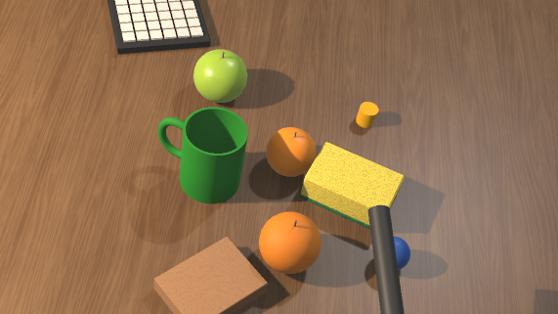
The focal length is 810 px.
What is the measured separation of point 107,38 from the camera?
112.3 centimetres

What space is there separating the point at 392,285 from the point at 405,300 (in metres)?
0.154

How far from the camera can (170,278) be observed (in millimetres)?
866

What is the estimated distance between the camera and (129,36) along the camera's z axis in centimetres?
110.7

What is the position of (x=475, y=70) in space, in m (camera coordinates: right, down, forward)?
(0.283, -0.124, 1.186)

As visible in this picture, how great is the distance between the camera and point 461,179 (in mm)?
1046

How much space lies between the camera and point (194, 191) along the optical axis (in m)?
0.952

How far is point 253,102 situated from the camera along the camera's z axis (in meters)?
1.083

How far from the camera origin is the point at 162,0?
1.166 m

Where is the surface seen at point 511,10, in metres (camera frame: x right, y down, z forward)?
(0.364, -0.230, 1.290)

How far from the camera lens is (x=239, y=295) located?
86.4 cm

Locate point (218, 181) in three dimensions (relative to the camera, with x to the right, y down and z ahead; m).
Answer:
(-0.070, 0.028, 0.933)

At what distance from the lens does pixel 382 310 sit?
76.5cm
